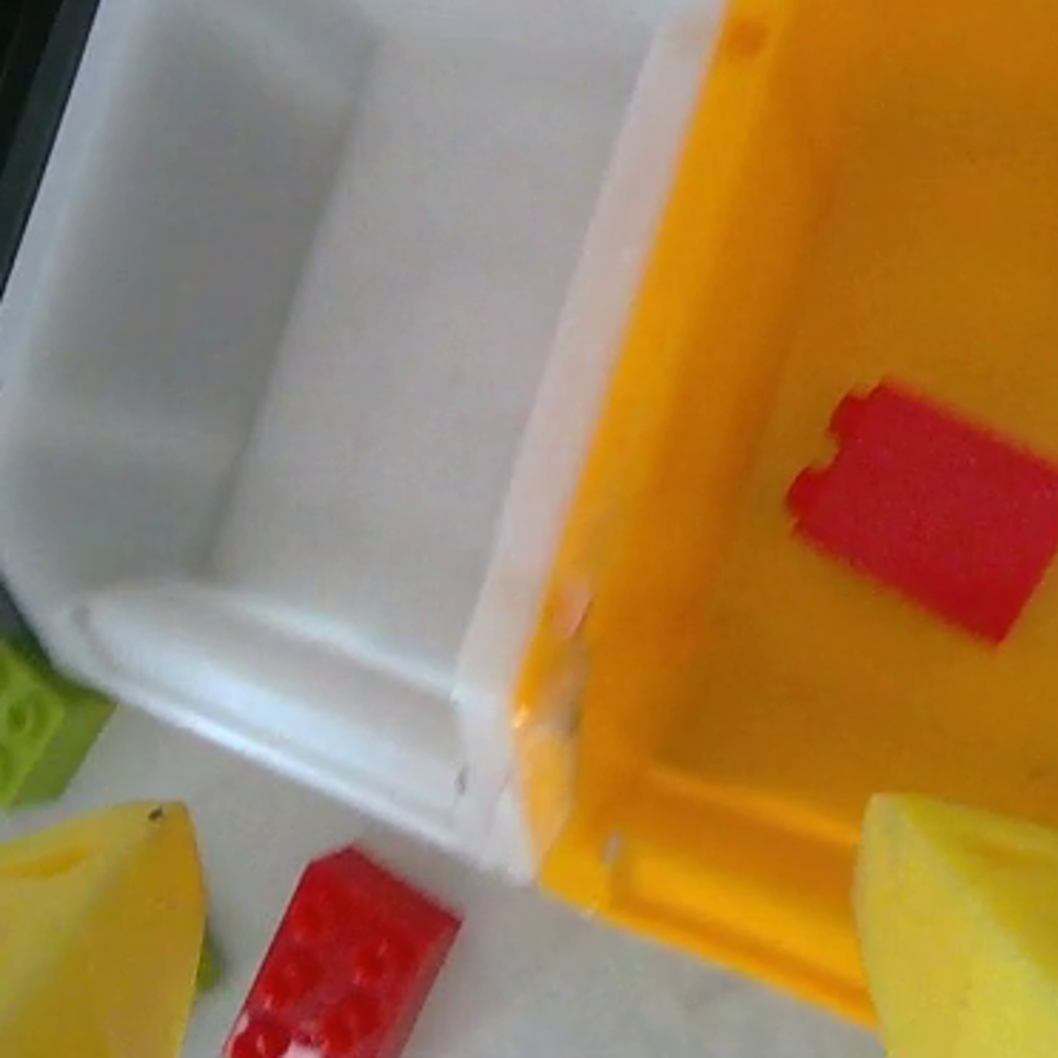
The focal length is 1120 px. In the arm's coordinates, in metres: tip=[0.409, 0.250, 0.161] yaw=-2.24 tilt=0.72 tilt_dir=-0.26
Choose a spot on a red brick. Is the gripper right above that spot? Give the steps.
Red brick: at (343, 971)
Going straight down, the gripper lands at: (752, 736)
Gap right in the image ≈ -0.085 m
Gap up in the image ≈ -0.048 m
Image right, in the arm's axes = (cos(yaw), sin(yaw)) = (cos(-2.24), sin(-2.24)) = (-0.620, -0.784)
Image up, in the arm's axes = (-sin(yaw), cos(yaw)) = (0.784, -0.620)
Move = gap right * image right + gap up * image up = -0.085 * (-0.620, -0.784) + (-0.048) * (0.784, -0.620) = (0.015, 0.096) m
New position = tip + move = (0.409, 0.250) + (0.015, 0.096) = (0.424, 0.346) m
Length of the move = sqrt(0.015^2 + 0.096^2) = 0.097 m
Lined up (within 0.02 m)? 0.097 >= 0.02, so no
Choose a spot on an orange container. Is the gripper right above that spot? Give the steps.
Orange container: at (748, 603)
Going straight down, the gripper lands at: (752, 736)
Gap right in the image ≈ 0.000 m
Gap up in the image ≈ 0.027 m
Image right, in the arm's axes = (cos(yaw), sin(yaw)) = (cos(-2.24), sin(-2.24)) = (-0.620, -0.784)
Image up, in the arm's axes = (-sin(yaw), cos(yaw)) = (0.784, -0.620)
Move = gap right * image right + gap up * image up = 0.000 * (-0.620, -0.784) + 0.027 * (0.784, -0.620) = (0.021, -0.017) m
New position = tip + move = (0.409, 0.250) + (0.021, -0.017) = (0.430, 0.233) m
Length of the move = sqrt(0.021^2 + (-0.017)^2) = 0.027 m
Lined up (within 0.02 m)? 0.027 >= 0.02, so no
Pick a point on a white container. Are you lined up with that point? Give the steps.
White container: at (320, 263)
Going straight down, the gripper lands at: (752, 736)
Gap right in the image ≈ -0.097 m
Gap up in the image ≈ 0.110 m
Image right, in the arm's axes = (cos(yaw), sin(yaw)) = (cos(-2.24), sin(-2.24)) = (-0.620, -0.784)
Image up, in the arm's axes = (-sin(yaw), cos(yaw)) = (0.784, -0.620)
Move = gap right * image right + gap up * image up = -0.097 * (-0.620, -0.784) + 0.110 * (0.784, -0.620) = (0.146, 0.008) m
New position = tip + move = (0.409, 0.250) + (0.146, 0.008) = (0.555, 0.258) m
Length of the move = sqrt(0.146^2 + 0.008^2) = 0.146 m
Lined up (within 0.02 m)? 0.146 >= 0.02, so no
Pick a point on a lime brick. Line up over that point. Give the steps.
Lime brick: at (24, 722)
Going straight down, the gripper lands at: (752, 736)
Gap right in the image ≈ -0.174 m
Gap up in the image ≈ 0.002 m
Image right, in the arm's axes = (cos(yaw), sin(yaw)) = (cos(-2.24), sin(-2.24)) = (-0.620, -0.784)
Image up, in the arm's axes = (-sin(yaw), cos(yaw)) = (0.784, -0.620)
Move = gap right * image right + gap up * image up = -0.174 * (-0.620, -0.784) + 0.002 * (0.784, -0.620) = (0.109, 0.135) m
New position = tip + move = (0.409, 0.250) + (0.109, 0.135) = (0.518, 0.385) m
Length of the move = sqrt(0.109^2 + 0.135^2) = 0.174 m
Lined up already (within 0.02 m)? 0.174 >= 0.02, so no
